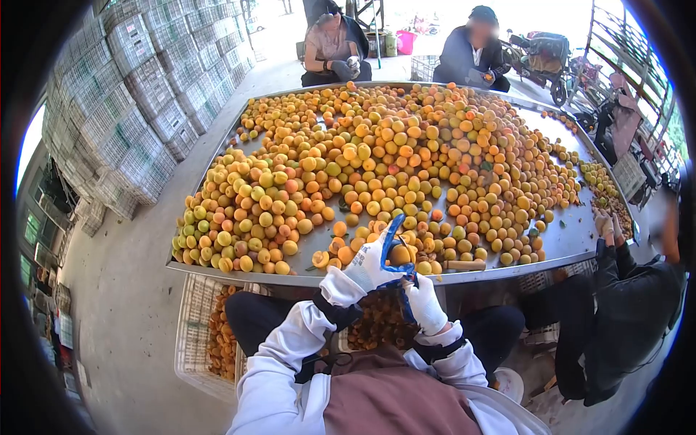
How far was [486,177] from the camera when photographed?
24.93 inches

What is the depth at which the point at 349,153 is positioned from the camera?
68.8 centimetres

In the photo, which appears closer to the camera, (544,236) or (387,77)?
(544,236)

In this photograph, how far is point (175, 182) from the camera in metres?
1.360

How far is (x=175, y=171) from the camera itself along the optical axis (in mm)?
1445

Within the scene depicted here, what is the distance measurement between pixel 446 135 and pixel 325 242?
556 millimetres

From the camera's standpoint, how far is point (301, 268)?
0.590m

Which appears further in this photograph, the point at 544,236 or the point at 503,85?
the point at 503,85

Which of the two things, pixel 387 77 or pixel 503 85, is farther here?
pixel 387 77

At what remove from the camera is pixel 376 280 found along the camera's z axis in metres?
0.376

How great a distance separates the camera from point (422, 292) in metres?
0.383

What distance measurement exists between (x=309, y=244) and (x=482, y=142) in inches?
25.88

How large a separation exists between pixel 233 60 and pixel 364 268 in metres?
3.014

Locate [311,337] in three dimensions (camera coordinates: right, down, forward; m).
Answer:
(-0.082, 0.217, 0.355)

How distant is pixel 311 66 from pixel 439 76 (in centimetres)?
80.1

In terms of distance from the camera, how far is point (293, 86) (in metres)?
2.009

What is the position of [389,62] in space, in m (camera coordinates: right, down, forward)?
(0.372, -1.738, 2.046)

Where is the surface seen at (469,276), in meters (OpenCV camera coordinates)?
(0.279, 0.147, 0.485)

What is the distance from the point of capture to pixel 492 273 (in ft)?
1.574

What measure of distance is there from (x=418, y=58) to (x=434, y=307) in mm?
2120

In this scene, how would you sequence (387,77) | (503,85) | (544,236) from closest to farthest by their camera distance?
(544,236) < (503,85) < (387,77)

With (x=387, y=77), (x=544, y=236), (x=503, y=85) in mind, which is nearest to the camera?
(x=544, y=236)

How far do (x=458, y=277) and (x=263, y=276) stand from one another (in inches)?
19.47
